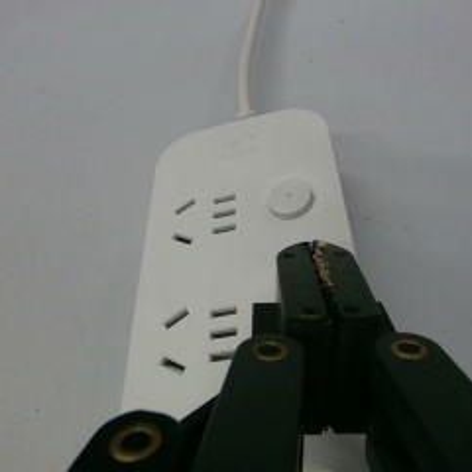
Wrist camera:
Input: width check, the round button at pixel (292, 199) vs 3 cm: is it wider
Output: Nope.
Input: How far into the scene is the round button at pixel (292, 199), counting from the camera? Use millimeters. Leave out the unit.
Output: 134
